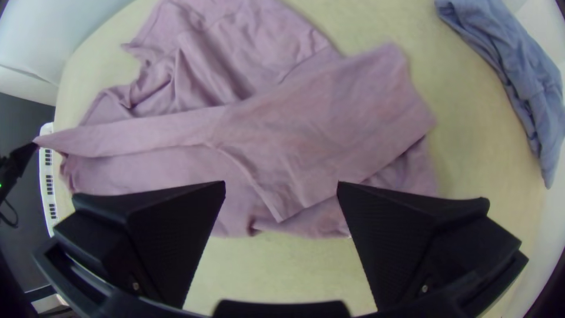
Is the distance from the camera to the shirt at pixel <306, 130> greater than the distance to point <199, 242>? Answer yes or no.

yes

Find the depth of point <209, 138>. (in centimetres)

~16.1 centimetres

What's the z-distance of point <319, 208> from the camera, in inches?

~6.2 inches

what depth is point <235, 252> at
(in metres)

~0.167 metres

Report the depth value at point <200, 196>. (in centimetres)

~8.1 centimetres

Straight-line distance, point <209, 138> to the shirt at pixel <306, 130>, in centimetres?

~8.1 centimetres

